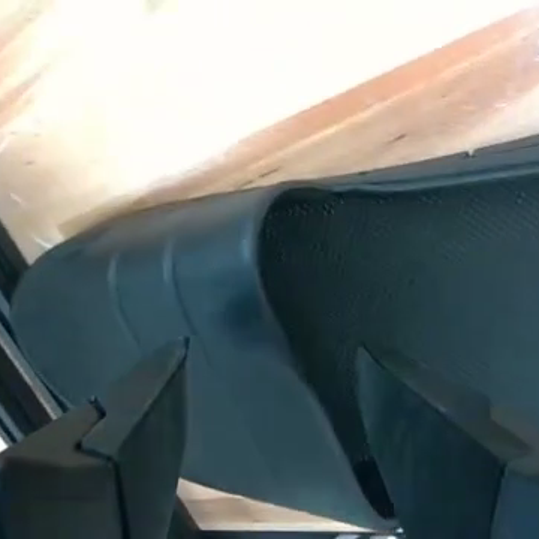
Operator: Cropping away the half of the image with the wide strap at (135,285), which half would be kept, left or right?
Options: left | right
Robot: right
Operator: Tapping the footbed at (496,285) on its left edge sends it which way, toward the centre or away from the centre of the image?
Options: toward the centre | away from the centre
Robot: away from the centre
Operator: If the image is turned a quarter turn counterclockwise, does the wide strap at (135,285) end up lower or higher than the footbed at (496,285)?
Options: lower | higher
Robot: lower
